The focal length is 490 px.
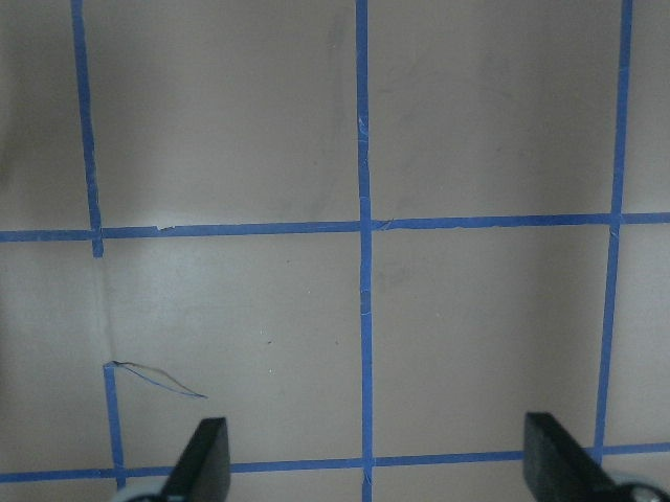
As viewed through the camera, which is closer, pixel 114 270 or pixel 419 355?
pixel 114 270

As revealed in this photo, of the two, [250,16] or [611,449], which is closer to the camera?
[250,16]

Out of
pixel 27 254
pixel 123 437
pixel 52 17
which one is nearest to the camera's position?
pixel 52 17

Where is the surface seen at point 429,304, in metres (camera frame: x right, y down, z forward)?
(0.089, 0.050, 0.466)

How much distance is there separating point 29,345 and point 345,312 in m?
0.298

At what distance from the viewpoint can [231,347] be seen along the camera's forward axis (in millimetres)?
464

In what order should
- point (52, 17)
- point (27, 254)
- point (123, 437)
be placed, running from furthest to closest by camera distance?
1. point (123, 437)
2. point (27, 254)
3. point (52, 17)

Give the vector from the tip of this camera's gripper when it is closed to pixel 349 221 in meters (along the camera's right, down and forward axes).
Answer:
(-0.001, -0.087, 0.287)

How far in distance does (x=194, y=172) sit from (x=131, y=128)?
0.212 ft

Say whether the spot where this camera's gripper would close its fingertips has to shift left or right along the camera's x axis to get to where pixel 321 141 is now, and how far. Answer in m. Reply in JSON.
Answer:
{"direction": "left", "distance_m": 0.025}

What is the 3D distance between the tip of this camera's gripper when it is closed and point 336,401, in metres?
0.331

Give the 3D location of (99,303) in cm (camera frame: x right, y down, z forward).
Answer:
(-21.9, 4.8, 45.1)

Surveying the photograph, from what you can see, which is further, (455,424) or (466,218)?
(455,424)

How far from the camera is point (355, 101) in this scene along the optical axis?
42.8 centimetres

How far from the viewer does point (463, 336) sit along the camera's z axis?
473mm

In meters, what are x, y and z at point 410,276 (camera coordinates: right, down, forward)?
(0.070, 0.023, 0.460)

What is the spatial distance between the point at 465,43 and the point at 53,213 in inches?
15.51

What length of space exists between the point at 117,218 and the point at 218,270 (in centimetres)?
10.0

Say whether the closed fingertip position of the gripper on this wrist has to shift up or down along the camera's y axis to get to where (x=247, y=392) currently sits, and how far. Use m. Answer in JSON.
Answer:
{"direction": "down", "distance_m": 0.079}

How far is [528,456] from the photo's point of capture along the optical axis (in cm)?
14.4

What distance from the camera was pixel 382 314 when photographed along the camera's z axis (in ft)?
1.527

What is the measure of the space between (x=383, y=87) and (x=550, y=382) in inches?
12.99

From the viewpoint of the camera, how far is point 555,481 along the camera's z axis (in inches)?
4.89

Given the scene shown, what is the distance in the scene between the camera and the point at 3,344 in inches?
17.84

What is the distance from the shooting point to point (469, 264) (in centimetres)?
46.0

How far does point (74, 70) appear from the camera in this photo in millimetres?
412

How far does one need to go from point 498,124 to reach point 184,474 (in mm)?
407
